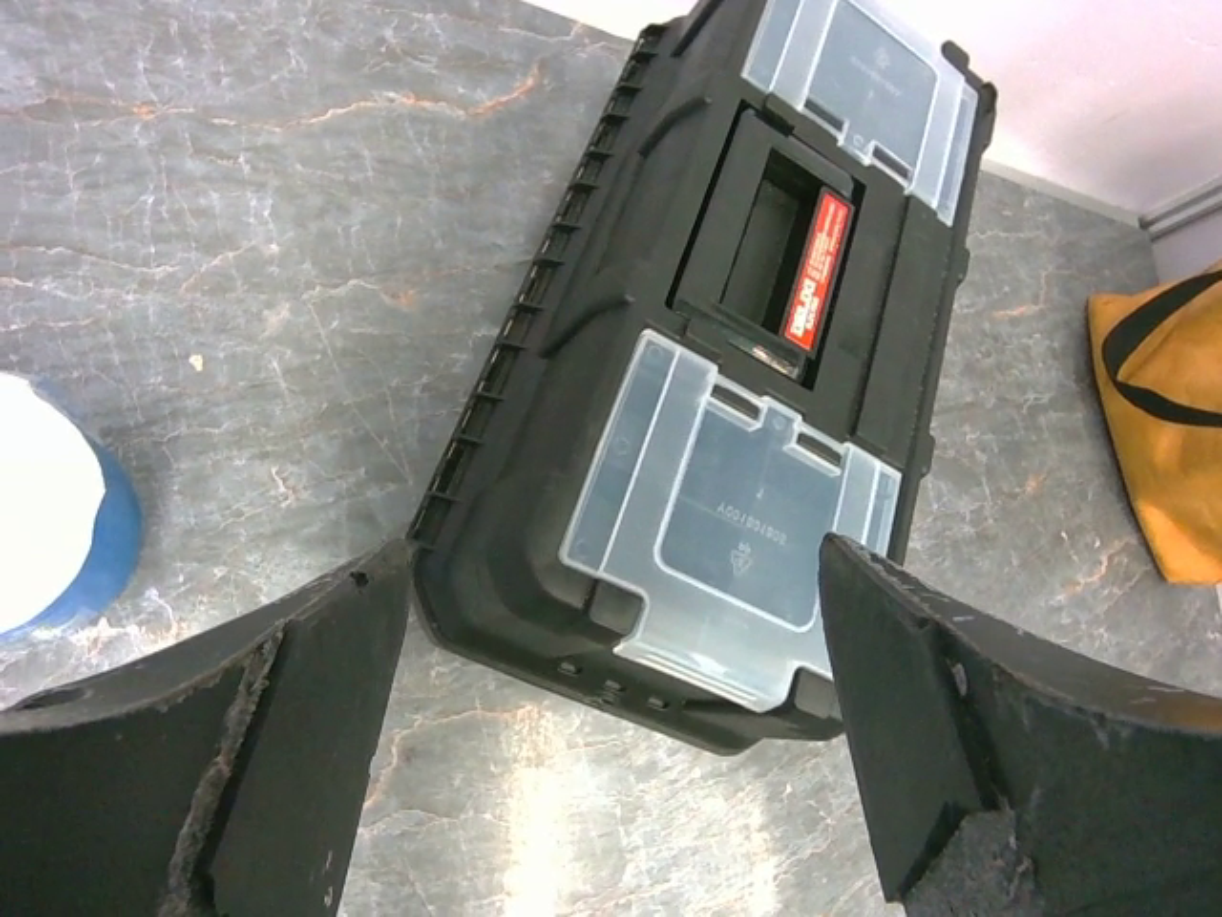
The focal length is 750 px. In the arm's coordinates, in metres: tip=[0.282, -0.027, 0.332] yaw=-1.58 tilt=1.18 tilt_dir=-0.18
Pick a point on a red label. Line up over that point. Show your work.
Red label: pixel (829, 228)
Where the gripper would land: (430, 625)
Offset right in the picture ≈ 0.160 m
Offset up in the picture ≈ 0.186 m
Picture right, in the arm's axes = (cos(yaw), sin(yaw)) = (cos(-1.58), sin(-1.58)) = (-0.009, -1.000)
Picture up, in the arm's axes = (-sin(yaw), cos(yaw)) = (1.000, -0.009)
Move = offset right * picture right + offset up * picture up = 0.160 * (-0.009, -1.000) + 0.186 * (1.000, -0.009) = (0.185, -0.162) m
Target = tip + move = (0.282, -0.027) + (0.185, -0.162) = (0.467, -0.189) m
Distance to move = sqrt(0.185^2 + (-0.162)^2) = 0.246 m
Already lined up (within 0.02 m)? 0.246 >= 0.02, so no
